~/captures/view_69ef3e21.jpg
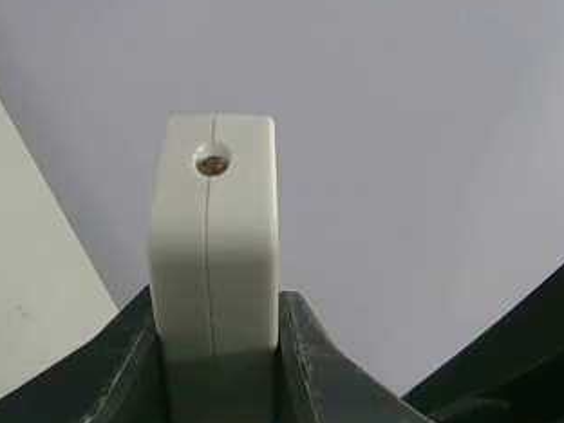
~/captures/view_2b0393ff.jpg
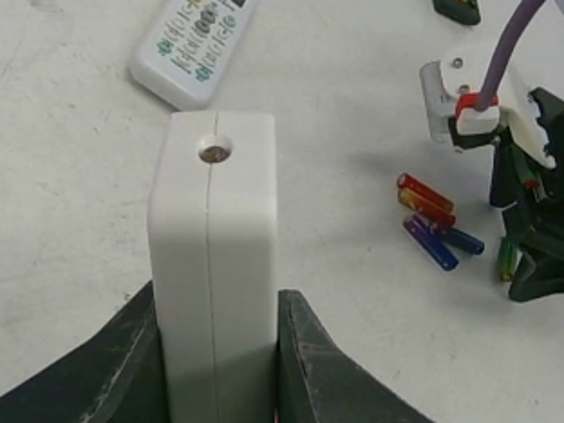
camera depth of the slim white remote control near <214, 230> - 0.102 m
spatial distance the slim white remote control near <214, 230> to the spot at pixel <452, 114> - 0.294 m
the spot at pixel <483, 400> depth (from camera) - 0.429 m
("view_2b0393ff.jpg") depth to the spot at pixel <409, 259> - 0.453 m
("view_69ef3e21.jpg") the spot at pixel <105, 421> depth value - 0.078 m
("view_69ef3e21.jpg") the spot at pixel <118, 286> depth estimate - 0.804 m
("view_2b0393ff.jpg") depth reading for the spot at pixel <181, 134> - 0.117 m
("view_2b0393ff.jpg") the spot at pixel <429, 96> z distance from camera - 0.383 m
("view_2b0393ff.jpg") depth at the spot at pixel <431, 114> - 0.379 m
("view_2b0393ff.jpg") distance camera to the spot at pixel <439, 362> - 0.424 m
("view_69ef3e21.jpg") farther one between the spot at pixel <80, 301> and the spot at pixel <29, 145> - the spot at pixel <29, 145>
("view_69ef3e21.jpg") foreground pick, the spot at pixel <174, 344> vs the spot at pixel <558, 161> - the spot at pixel <174, 344>
